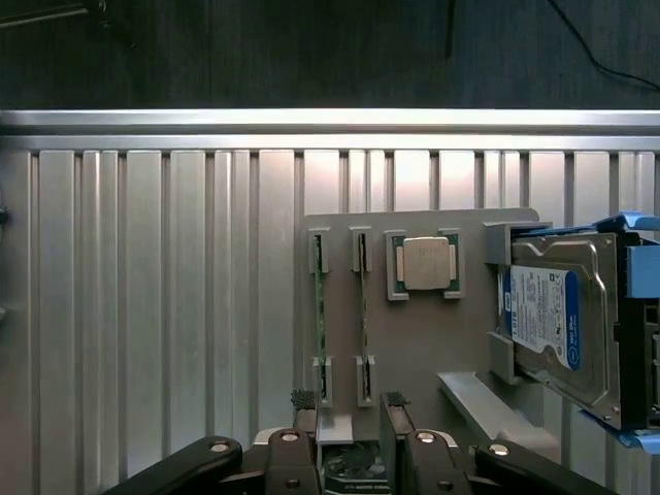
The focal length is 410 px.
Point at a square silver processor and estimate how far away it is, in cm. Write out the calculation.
Position in the image: (427, 255)
Opposite edges: (427, 237), (427, 289)
Span in pixels = 289 − 237 = 52 px
True span ≈ 4.3 cm
Distance from the camera = focal length × true span / span in pixels = 410 × 4.3 / 52 = 33.9 cm
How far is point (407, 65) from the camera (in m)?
1.216
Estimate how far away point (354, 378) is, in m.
0.350
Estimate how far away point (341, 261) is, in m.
0.352
